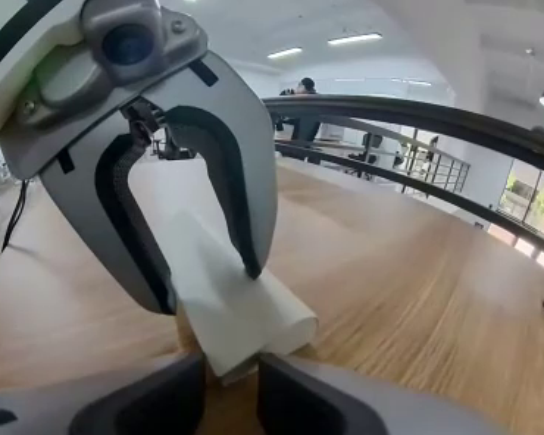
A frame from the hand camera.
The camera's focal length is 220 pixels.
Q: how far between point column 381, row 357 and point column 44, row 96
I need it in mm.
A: 231 millimeters.
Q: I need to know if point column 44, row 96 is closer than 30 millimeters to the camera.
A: No.
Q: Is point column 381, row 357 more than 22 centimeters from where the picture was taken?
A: No.
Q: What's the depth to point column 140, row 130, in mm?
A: 104 millimeters.
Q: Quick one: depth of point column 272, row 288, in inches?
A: 4.6 inches.
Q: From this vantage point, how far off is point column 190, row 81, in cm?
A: 10.3 centimeters.
